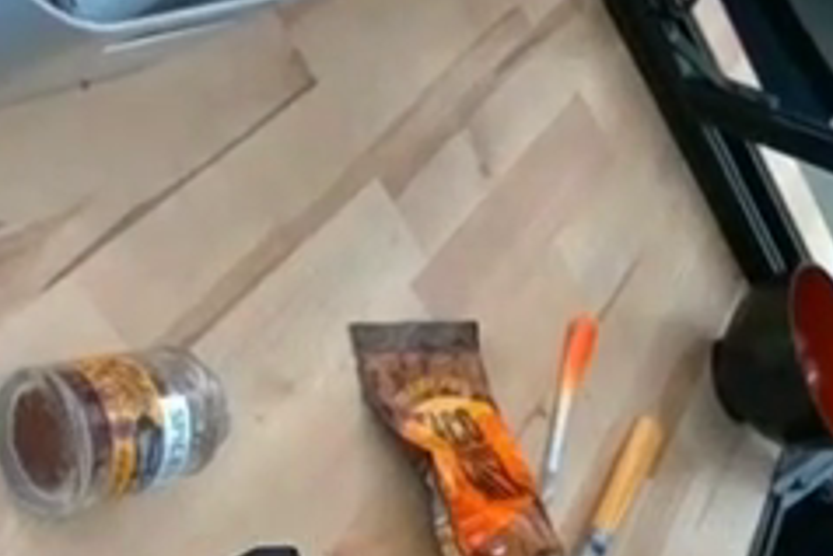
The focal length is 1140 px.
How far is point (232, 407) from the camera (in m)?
0.389
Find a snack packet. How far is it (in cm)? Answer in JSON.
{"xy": [460, 452], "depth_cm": 45.8}
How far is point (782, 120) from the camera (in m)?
0.702
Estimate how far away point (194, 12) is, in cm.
30.4
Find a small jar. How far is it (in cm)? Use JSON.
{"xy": [106, 417], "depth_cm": 30.1}
